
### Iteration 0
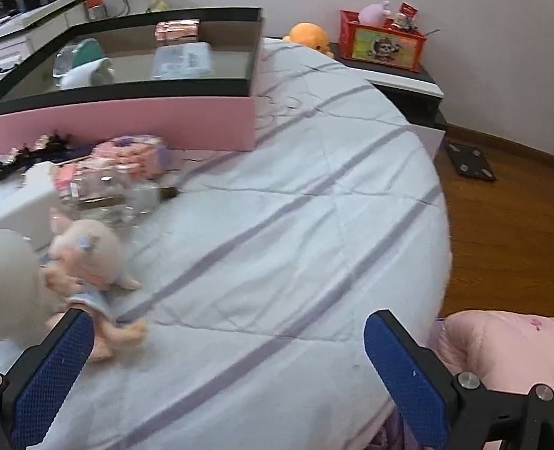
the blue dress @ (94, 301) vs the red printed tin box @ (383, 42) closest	the blue dress
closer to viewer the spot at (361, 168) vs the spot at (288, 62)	the spot at (361, 168)
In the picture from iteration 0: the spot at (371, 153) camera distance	244mm

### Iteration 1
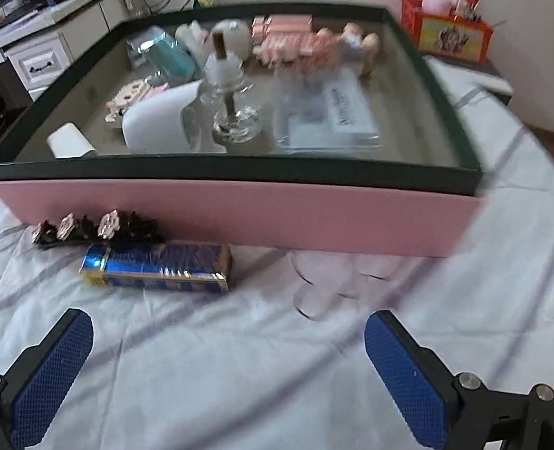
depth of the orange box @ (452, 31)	866mm
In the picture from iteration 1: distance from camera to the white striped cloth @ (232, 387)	124mm
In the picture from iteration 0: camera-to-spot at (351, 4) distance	1125mm
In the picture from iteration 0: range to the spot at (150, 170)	200mm
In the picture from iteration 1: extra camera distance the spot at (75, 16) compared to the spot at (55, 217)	590mm
